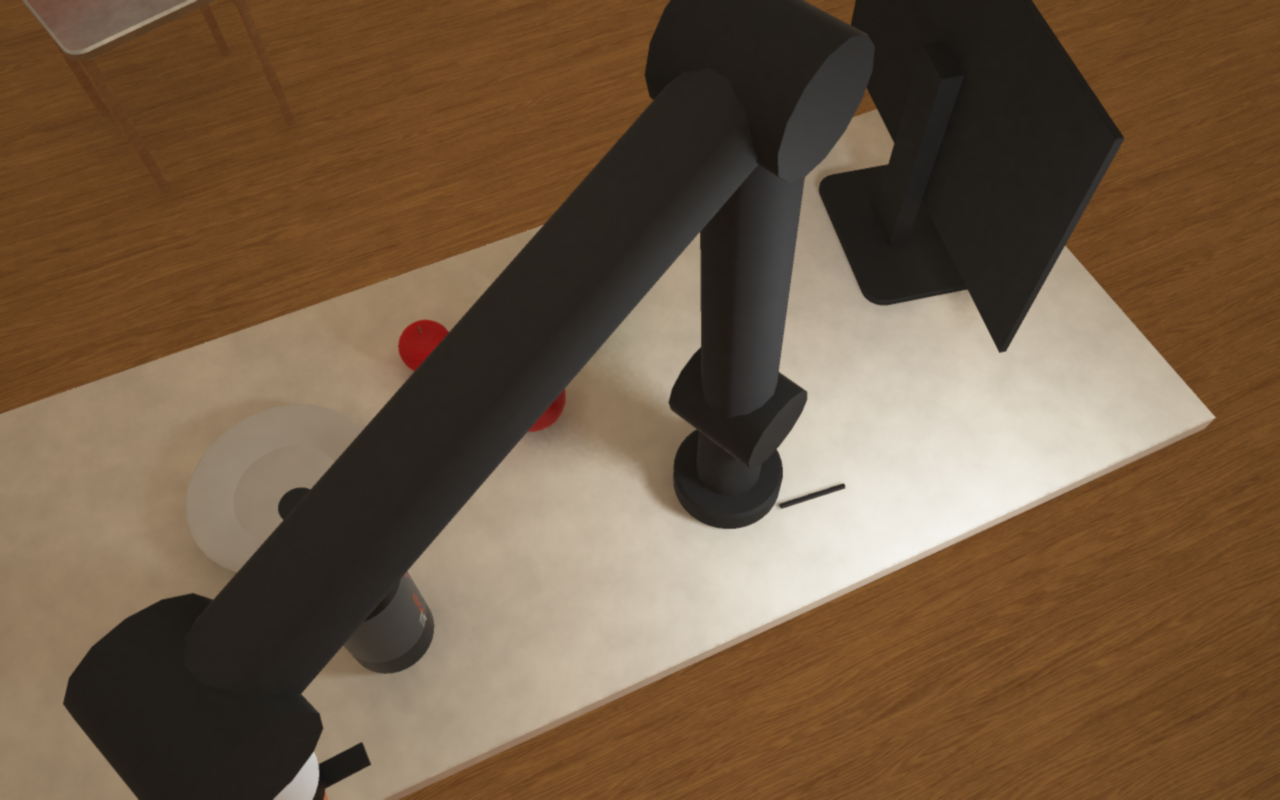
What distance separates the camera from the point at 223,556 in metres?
1.037

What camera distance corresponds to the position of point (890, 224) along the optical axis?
1232 mm

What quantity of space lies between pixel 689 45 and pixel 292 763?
460 millimetres

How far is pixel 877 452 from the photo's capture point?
3.649 ft

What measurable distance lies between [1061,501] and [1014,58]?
1417 mm

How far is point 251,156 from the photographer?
8.746ft

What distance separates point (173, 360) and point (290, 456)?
216mm

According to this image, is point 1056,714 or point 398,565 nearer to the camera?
point 398,565

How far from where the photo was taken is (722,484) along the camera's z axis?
3.367 feet

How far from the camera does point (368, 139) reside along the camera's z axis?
269.3 centimetres

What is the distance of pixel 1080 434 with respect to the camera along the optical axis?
44.13 inches

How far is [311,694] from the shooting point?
980mm

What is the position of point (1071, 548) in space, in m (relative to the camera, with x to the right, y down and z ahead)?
(0.907, 0.312, 2.056)

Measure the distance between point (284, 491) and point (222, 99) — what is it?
2.096m

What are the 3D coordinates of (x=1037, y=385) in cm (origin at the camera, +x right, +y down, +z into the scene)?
(46.9, -1.7, 115.5)

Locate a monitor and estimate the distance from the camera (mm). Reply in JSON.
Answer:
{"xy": [970, 157], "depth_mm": 1048}

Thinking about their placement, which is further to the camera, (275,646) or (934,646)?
(934,646)

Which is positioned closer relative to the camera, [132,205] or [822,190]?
[822,190]
